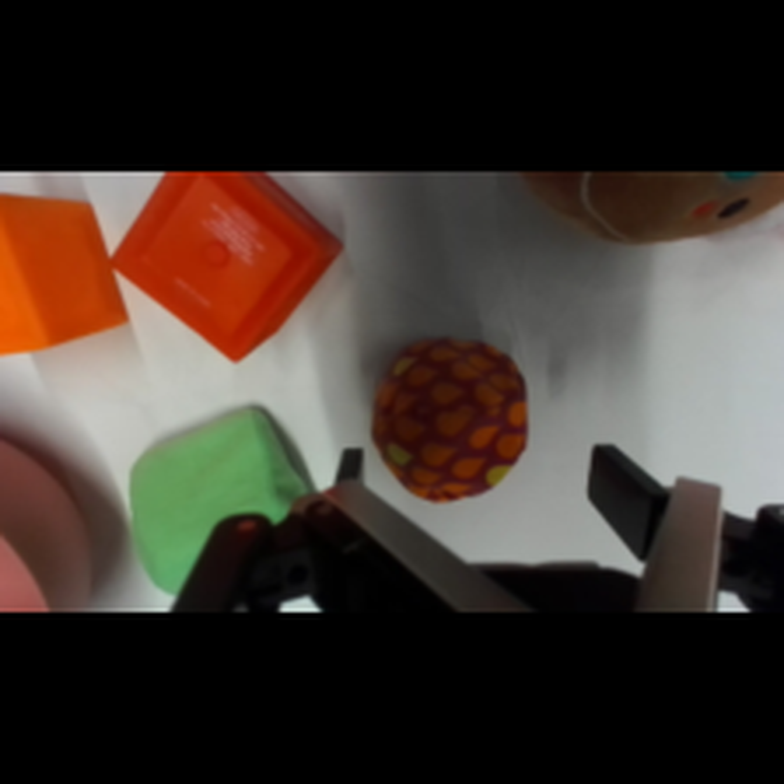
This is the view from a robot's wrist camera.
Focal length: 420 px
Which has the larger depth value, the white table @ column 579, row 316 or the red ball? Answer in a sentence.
As for the white table and the red ball, the farther away is the white table.
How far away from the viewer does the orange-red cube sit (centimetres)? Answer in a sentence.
The distance between the lens and the orange-red cube is 14.4 cm.
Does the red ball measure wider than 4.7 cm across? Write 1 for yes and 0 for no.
1
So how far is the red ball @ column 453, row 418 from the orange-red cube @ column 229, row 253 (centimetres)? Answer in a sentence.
The 3D distance between the red ball and the orange-red cube comes to 9.7 cm.
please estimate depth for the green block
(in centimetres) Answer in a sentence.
The distance between the lens and the green block is 19.6 cm.
